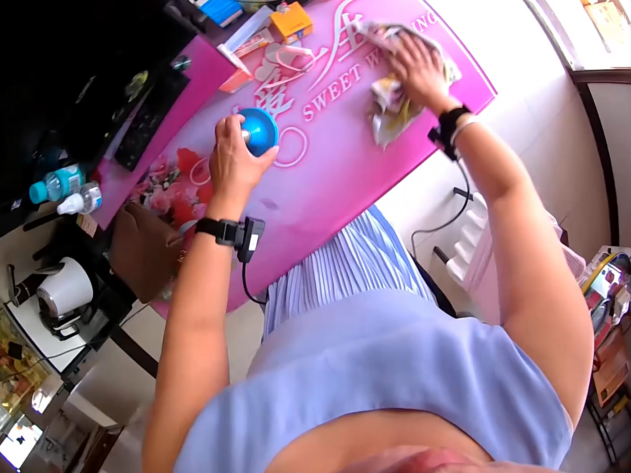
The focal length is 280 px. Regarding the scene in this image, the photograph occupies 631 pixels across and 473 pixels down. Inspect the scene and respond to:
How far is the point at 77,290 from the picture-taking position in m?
0.506

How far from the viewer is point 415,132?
0.468 metres

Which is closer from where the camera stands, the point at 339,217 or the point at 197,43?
the point at 197,43

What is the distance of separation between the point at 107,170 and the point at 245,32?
33.1 cm

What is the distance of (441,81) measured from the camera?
1.352 feet

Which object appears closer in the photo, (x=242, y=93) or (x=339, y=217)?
(x=242, y=93)

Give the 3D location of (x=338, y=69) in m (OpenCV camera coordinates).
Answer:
(0.051, -0.304, 0.439)

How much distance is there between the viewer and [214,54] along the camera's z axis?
0.263 metres

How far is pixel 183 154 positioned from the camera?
49.2 cm

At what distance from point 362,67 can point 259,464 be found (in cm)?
57.2

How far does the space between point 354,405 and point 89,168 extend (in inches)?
18.01

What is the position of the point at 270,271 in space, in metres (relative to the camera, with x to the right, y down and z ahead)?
(-0.094, 0.074, 0.575)

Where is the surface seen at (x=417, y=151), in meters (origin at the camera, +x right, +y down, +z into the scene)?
(0.197, -0.158, 0.483)

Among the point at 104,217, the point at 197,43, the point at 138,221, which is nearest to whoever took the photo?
the point at 197,43

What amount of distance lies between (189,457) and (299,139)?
493 mm

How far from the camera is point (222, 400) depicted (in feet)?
0.609

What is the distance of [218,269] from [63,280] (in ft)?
1.702

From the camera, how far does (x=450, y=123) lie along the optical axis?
36.5cm

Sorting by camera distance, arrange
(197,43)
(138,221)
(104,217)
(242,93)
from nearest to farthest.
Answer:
1. (197,43)
2. (104,217)
3. (242,93)
4. (138,221)

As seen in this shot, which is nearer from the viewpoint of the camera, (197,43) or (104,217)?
(197,43)

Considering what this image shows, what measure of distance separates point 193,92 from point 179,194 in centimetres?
29.1

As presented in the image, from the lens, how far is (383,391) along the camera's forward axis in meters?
0.183

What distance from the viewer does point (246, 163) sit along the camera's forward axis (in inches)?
14.99
